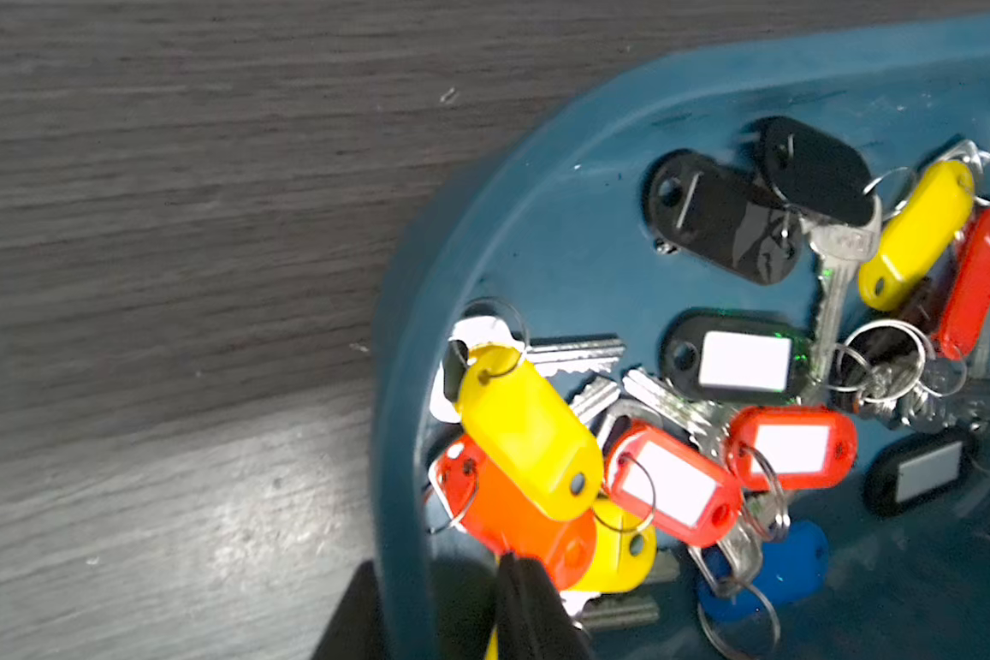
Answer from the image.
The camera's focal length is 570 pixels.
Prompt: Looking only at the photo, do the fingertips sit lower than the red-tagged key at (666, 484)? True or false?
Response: True.

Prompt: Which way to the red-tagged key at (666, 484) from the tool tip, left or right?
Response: Easy: right.

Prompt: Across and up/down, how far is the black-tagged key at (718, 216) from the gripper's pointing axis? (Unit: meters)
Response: Move 0.065 m right and 0.040 m up.

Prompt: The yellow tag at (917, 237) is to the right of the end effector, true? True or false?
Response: True.

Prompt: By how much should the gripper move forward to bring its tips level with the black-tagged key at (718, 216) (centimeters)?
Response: 6.1 cm more.

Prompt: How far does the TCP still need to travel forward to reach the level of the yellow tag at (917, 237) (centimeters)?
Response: The yellow tag at (917, 237): 8.2 cm.

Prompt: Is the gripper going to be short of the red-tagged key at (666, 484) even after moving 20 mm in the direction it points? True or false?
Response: True.

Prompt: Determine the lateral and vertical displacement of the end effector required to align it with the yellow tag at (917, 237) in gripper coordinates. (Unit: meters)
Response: The gripper should go 0.133 m right and 0.026 m up.

